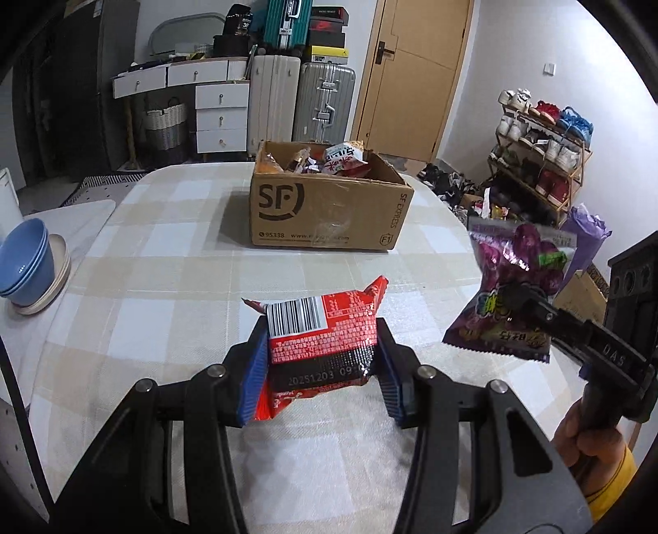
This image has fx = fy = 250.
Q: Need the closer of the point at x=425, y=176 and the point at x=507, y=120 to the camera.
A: point at x=507, y=120
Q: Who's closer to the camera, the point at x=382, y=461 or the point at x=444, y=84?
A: point at x=382, y=461
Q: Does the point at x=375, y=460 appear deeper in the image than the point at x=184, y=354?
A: no
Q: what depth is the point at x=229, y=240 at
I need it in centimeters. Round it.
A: 36
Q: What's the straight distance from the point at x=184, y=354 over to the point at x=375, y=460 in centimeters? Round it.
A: 21
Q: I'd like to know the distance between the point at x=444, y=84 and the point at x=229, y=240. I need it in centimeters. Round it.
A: 313
